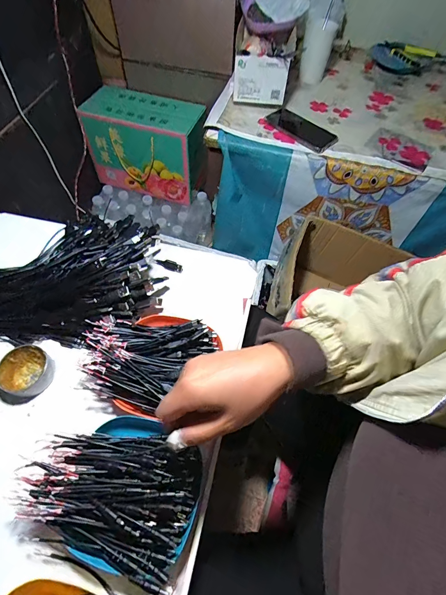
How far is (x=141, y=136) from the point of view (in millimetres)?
838

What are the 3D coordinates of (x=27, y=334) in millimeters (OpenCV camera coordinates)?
(-278, 53, 450)

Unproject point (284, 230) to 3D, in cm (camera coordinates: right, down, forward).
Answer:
(16.9, -18.3, 86.9)

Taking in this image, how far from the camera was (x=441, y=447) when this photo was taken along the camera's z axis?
0.213 metres

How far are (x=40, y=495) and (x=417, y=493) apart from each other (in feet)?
1.117

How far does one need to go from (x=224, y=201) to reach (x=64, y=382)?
586mm

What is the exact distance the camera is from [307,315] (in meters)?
0.334

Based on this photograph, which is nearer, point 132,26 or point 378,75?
point 132,26

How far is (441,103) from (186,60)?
2.226 feet

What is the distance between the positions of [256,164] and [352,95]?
342mm

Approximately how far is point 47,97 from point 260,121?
0.516m

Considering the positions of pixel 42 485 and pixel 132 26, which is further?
pixel 132 26

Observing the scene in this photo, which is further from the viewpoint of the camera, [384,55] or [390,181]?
[384,55]

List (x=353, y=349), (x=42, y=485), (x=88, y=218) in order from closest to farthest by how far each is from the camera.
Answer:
(x=353, y=349), (x=42, y=485), (x=88, y=218)

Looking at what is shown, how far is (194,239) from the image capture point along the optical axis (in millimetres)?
1123

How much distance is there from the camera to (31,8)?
65.3cm

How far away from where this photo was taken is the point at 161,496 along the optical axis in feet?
1.061

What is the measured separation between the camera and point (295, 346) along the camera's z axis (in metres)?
0.302

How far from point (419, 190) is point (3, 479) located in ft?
2.823

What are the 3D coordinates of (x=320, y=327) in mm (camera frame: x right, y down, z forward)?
(95, 29, 309)

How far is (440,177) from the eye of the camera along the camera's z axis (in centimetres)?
66.3

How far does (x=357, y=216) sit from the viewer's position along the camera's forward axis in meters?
0.772

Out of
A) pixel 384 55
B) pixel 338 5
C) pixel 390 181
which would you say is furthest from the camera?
pixel 384 55
